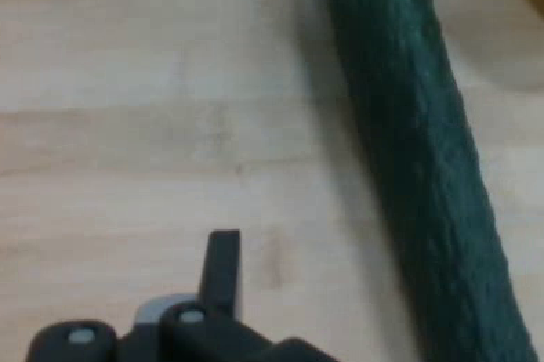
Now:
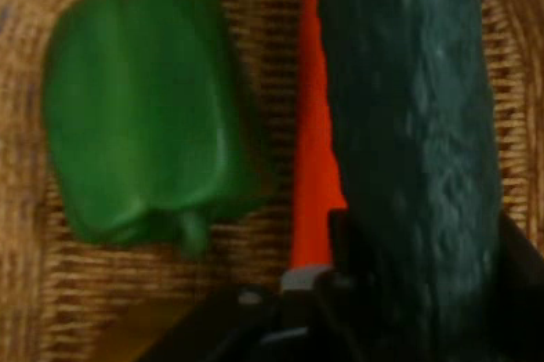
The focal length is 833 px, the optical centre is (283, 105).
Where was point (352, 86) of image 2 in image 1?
moved
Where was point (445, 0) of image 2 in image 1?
moved
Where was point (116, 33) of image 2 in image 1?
out of view
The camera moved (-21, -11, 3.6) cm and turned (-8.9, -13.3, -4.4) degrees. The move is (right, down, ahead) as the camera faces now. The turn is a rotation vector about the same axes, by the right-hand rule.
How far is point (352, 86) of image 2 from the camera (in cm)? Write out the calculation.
Match in image 1: it moved, so can't triangulate
Depth by eye ≈ 14.6 cm
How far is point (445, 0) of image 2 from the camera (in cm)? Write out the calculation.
Match in image 1: it moved, so can't triangulate
Depth by eye ≈ 14.3 cm
